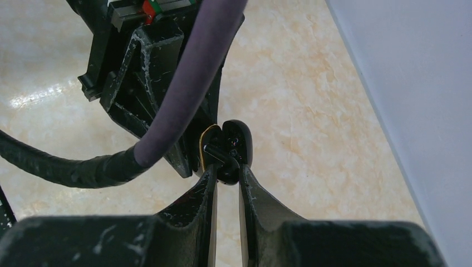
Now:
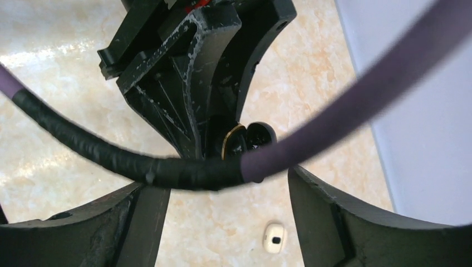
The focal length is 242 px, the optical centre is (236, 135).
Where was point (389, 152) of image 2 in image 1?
[404, 148]
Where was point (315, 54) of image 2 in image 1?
[312, 57]
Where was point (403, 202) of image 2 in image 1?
[427, 200]
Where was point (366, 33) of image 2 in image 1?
[362, 30]
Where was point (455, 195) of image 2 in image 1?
out of view
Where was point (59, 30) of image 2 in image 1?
[64, 63]
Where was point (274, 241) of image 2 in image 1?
hidden
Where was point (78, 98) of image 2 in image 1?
[84, 123]
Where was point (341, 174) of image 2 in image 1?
[353, 175]
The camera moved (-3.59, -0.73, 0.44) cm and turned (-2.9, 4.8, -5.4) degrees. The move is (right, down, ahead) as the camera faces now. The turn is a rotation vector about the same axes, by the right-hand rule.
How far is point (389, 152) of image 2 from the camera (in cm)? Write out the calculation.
Match in image 1: (404, 148)
Lens distortion: small
With the camera's turn undone = (404, 148) rotated by (2.9, -4.8, 5.4) degrees = (374, 149)
Shift in x = 374 - 389 = -15 px
Pixels from centre = 374 - 236 = 138 px
Depth = (focal length · move right - pixels from centre · move ahead) / shift = (242 · (-3.59) - 138 · 0.44) / (-15) = (-868.78 - 60.72) / (-15) = -929.5 / (-15) = 62.0 cm
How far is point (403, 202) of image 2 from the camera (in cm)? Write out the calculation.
Match in image 1: (427, 200)
Lens distortion: small
With the camera's turn undone = (427, 200) rotated by (2.9, -4.8, 5.4) degrees = (388, 199)
Shift in x = 388 - 403 = -15 px
Pixels from centre = 388 - 236 = 152 px
Depth = (focal length · move right - pixels from centre · move ahead) / shift = (242 · (-3.59) - 152 · 0.44) / (-15) = (-868.78 - 66.88) / (-15) = -935.66 / (-15) = 62.4 cm
